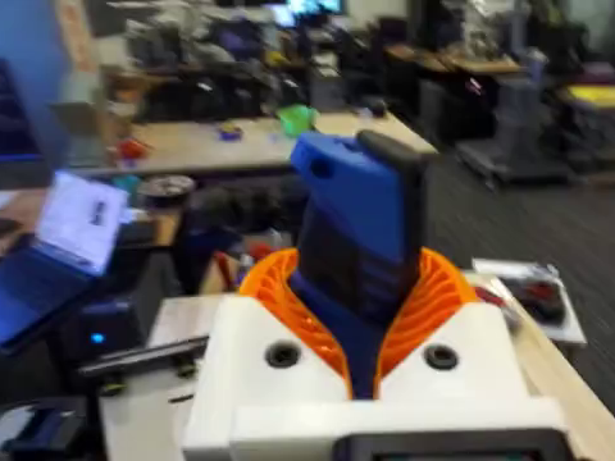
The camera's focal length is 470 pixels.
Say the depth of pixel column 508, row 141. It's roughly 150.4 in from the lens.
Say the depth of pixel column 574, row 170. It's roughly 142.5 in from the lens.
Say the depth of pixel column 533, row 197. It's roughly 135.0 in from the lens.
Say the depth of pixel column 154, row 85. It's roughly 184.6 in from the lens.
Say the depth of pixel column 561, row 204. It's roughly 130.3 in from the lens.
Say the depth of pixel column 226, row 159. It's roughly 92.6 in from the lens.
